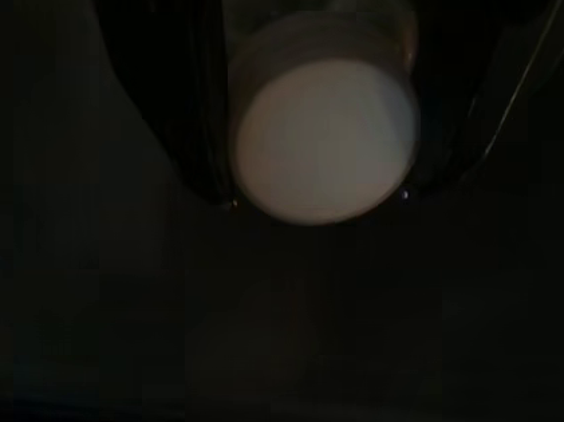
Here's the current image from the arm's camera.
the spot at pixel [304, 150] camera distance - 3.4 inches
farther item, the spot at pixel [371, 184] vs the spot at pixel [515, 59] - The spot at pixel [371, 184]
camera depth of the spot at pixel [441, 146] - 3.4 inches
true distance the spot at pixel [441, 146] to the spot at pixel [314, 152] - 0.8 inches
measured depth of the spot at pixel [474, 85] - 2.9 inches
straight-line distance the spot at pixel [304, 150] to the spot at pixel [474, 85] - 1.1 inches
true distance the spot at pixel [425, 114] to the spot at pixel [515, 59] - 0.7 inches
